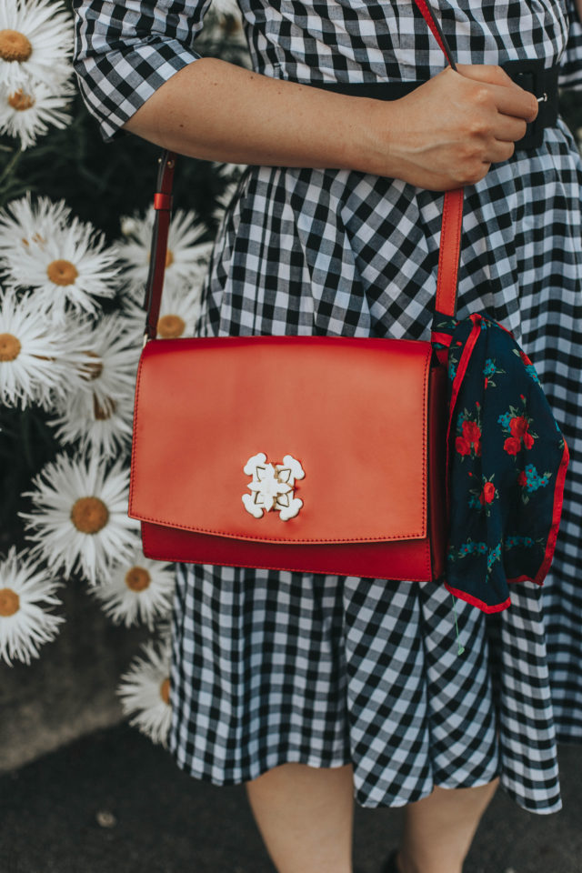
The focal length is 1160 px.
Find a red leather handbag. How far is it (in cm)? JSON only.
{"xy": [293, 444], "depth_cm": 90.5}
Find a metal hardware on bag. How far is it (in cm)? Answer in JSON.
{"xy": [273, 486], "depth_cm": 90.6}
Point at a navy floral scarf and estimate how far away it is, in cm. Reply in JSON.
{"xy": [499, 465], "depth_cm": 87.9}
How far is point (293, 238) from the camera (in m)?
0.961
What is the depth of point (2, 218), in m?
1.128
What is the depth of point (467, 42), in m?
0.899
